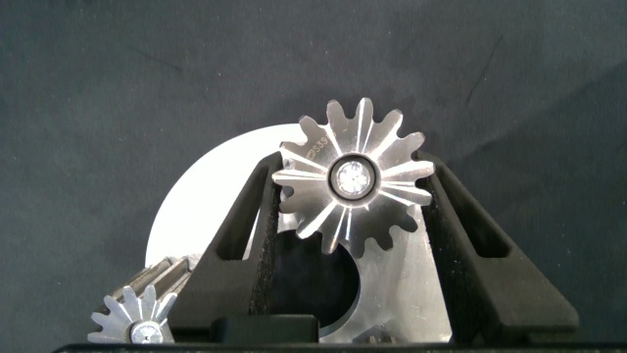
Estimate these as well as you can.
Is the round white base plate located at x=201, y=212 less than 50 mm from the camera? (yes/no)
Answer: no
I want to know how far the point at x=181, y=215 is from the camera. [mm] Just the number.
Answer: 129
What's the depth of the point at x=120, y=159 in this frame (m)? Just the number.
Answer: 0.140
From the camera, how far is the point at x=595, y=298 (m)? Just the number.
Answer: 0.139
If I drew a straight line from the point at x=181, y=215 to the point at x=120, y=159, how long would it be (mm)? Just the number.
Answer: 41
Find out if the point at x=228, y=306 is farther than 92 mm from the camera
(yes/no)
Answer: no
